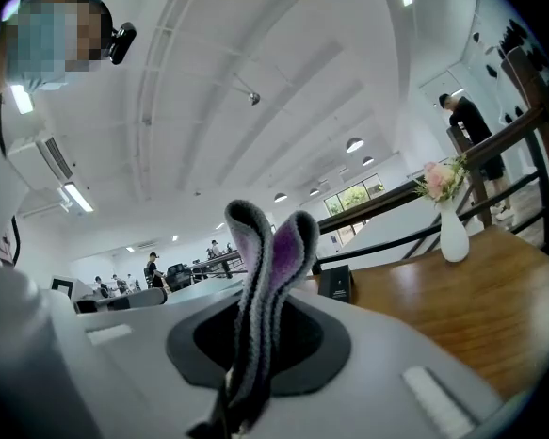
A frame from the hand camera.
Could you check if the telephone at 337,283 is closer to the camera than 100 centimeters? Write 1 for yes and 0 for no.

1

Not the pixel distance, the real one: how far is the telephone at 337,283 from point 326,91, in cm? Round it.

roughly 464 centimeters

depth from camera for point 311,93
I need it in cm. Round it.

roughly 305 centimeters

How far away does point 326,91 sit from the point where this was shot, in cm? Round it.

roughly 306 centimeters

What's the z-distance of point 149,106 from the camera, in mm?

roughly 1668 millimeters

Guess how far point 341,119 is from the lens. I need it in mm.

roughly 4047 millimeters

